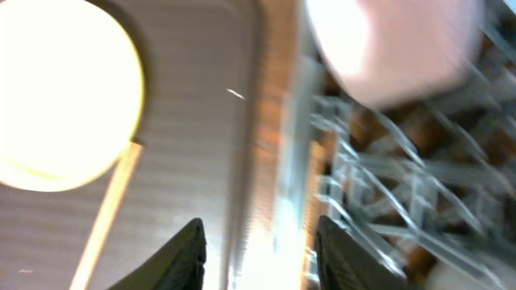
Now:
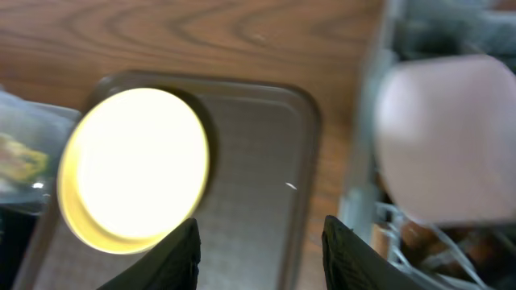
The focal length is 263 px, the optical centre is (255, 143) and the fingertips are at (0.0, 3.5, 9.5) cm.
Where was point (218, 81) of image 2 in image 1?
out of view
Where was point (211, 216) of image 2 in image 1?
[154, 136]
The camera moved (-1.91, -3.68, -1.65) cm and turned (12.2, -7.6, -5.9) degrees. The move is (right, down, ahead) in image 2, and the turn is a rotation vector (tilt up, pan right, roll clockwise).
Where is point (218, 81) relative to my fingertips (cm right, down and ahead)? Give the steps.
In image 1: out of view, so can't triangulate
Estimated depth ~ 30.9 cm
Right of the camera = (x - centre x) * depth / focal length = (218 - 255) * 30.9 / 263 = -4.3 cm
Down from the camera = (y - centre y) * depth / focal length = (81 - 143) * 30.9 / 263 = -7.3 cm
Offset = (right, down, depth) - fingertips = (-4.3, -7.3, 30.9) - (0.0, 3.5, 9.5) = (-4.3, -10.8, 21.4) cm
Between the fingers? no
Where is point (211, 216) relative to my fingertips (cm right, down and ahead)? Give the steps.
In image 1: (154, 136)
Lens distortion: small
With the camera's turn undone = (154, 136) rotated by (-12.2, 7.6, 5.9) degrees = (190, 183)
Shift in y = 183 - 216 = -33 px
Pixels from centre = 183 - 143 = 40 px
Depth = (focal length * move down - pixels from centre * move ahead) / shift = (263 * (-3.68) - 40 * (-1.65)) / (-33) = (-967.84 - (-66)) / (-33) = -901.84 / (-33) = 27.3 cm
Right of the camera = (x - centre x) * depth / focal length = (211 - 255) * 27.3 / 263 = -4.6 cm
Down from the camera = (y - centre y) * depth / focal length = (216 - 143) * 27.3 / 263 = 7.6 cm
Offset = (right, down, depth) - fingertips = (-4.6, 7.6, 27.3) - (0.0, 3.5, 9.5) = (-4.6, 4.1, 17.8) cm
Between the fingers? no
